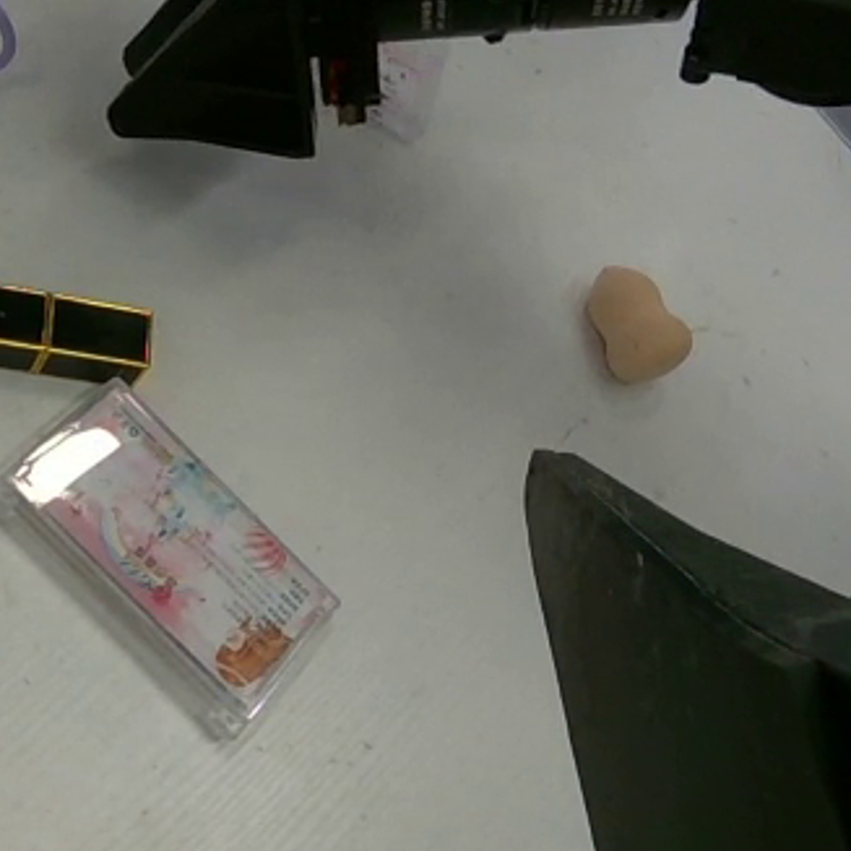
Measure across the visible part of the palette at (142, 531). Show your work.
Physical size ~ 11.9 cm
Edge pixels: (48, 435), (287, 678)
Size in pixels = sqrt((287 - 48)**2 + (678 - 435)**2) = 341 px
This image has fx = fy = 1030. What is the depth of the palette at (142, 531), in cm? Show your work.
Depth = focal length * physical size / size in pixels = 1030 * 11.9 / 341 = 35.9 cm
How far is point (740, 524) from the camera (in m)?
0.481
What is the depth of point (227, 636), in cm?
34.5
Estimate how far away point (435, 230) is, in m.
0.475
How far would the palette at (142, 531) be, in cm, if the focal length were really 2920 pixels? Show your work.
Depth = focal length * physical size / size in pixels = 2920 * 11.9 / 341 = 101.9 cm
